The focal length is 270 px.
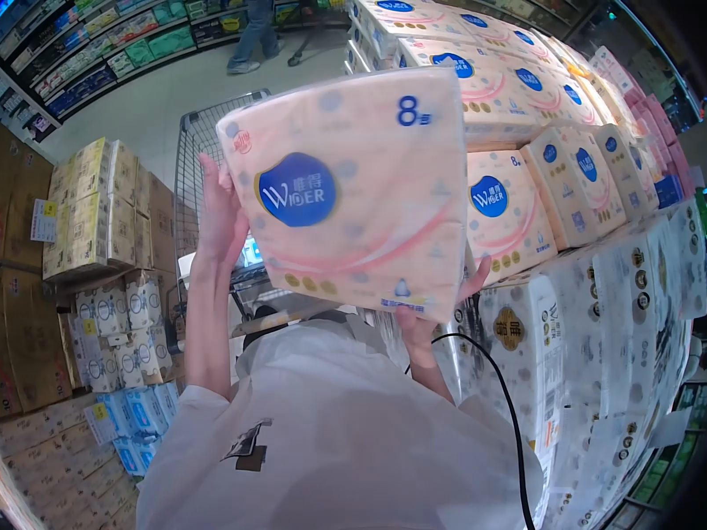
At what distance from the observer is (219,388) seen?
34.0 centimetres

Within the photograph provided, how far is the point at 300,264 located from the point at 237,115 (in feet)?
0.623

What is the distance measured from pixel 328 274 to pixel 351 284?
0.030 m

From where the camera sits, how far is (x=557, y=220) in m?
0.463

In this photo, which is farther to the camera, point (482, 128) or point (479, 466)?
point (482, 128)

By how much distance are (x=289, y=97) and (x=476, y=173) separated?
1.276 ft

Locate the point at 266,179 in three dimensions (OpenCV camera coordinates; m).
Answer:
(-0.092, -0.092, 0.270)

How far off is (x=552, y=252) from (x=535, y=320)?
21.4 centimetres

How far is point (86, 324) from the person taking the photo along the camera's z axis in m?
0.553

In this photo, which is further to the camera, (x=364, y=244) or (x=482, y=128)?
(x=482, y=128)

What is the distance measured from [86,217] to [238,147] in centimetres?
65.6

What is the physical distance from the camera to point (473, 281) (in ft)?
1.007

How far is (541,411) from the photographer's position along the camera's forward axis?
33.3 cm

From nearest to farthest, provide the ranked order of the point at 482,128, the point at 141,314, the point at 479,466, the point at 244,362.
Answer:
the point at 479,466 → the point at 482,128 → the point at 244,362 → the point at 141,314

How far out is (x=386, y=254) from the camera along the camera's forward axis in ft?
0.867

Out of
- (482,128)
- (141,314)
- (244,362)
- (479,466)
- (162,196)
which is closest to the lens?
(479,466)

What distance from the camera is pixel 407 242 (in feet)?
0.811

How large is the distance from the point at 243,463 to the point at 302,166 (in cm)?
29.6

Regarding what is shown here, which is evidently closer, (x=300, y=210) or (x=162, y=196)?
(x=300, y=210)

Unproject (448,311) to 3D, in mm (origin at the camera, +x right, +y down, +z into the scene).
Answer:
(98, 47, 266)

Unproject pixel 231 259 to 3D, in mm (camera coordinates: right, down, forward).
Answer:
(-152, -7, 315)

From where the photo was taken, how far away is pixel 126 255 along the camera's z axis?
2.041 feet

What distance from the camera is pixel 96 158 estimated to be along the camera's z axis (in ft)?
1.604
